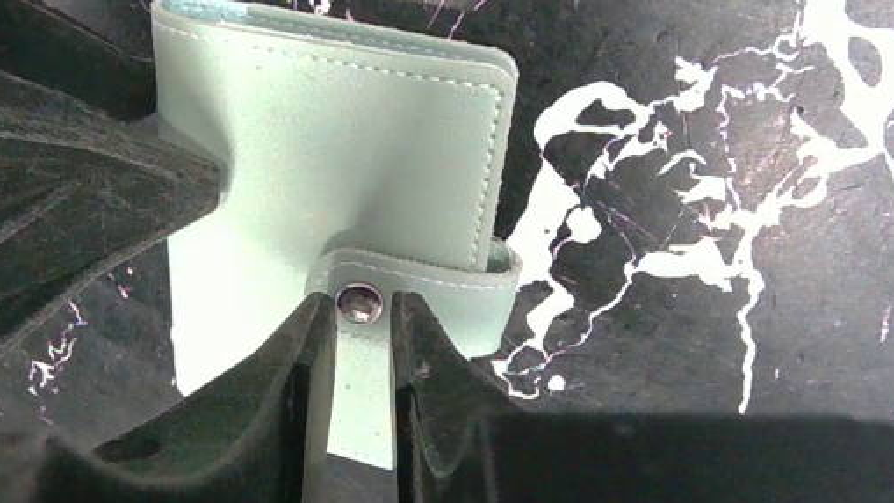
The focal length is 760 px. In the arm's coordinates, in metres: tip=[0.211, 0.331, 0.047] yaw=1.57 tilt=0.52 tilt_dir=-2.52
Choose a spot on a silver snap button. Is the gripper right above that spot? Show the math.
Silver snap button: at (357, 299)
Where the gripper would land: (371, 289)
Error right in the picture ≈ -0.003 m
Error up in the picture ≈ -0.003 m
Picture right, in the arm's axes = (cos(yaw), sin(yaw)) = (cos(1.57), sin(1.57)) = (0.001, 1.000)
Picture up, in the arm's axes = (-sin(yaw), cos(yaw)) = (-1.000, 0.001)
Move = error right * picture right + error up * picture up = -0.003 * (0.001, 1.000) + (-0.003) * (-1.000, 0.001) = (0.003, -0.003) m
New position = tip + move = (0.211, 0.331) + (0.003, -0.003) = (0.214, 0.328) m
Distance to move = sqrt(0.003^2 + (-0.003)^2) = 0.004 m
Lined up (within 0.02 m)? 0.004 < 0.02, so yes
